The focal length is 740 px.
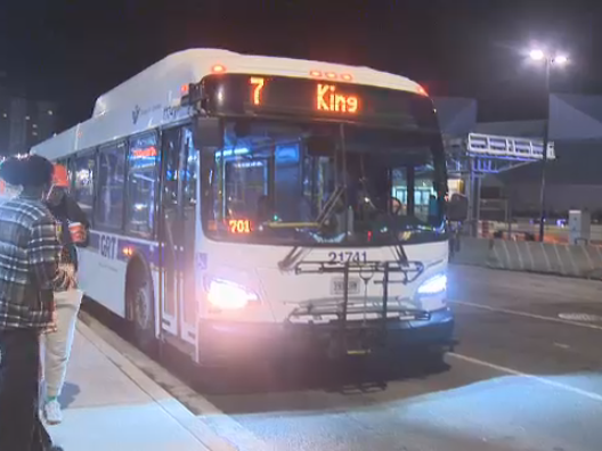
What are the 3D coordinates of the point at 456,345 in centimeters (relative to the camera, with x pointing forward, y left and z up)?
(993, -208, -161)

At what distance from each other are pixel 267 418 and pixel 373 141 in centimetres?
295

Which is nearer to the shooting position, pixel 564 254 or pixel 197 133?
pixel 197 133

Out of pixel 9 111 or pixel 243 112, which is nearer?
pixel 243 112

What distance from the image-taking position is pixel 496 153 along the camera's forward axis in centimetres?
2767

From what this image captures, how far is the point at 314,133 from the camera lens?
287 inches

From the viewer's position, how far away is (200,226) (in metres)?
6.96

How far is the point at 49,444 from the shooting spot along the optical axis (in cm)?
445

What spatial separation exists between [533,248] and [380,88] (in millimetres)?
15515

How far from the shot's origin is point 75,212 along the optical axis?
256 inches

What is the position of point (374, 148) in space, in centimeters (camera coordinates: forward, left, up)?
(753, -75, 78)

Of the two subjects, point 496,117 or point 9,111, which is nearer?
point 9,111

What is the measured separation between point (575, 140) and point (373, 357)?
2290 inches

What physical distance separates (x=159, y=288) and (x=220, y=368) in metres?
1.16

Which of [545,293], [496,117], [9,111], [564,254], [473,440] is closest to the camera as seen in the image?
[473,440]

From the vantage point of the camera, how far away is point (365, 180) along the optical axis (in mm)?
7406

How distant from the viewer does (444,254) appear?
7756 millimetres

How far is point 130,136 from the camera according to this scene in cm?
915

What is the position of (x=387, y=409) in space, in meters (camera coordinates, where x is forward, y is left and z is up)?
(6.83, -0.79, -1.70)

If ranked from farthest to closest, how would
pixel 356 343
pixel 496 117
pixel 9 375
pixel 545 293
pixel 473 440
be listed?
pixel 496 117 > pixel 545 293 > pixel 356 343 > pixel 473 440 > pixel 9 375

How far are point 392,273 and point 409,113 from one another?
173 cm

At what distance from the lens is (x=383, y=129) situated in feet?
24.8

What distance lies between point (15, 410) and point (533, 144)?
28.8m
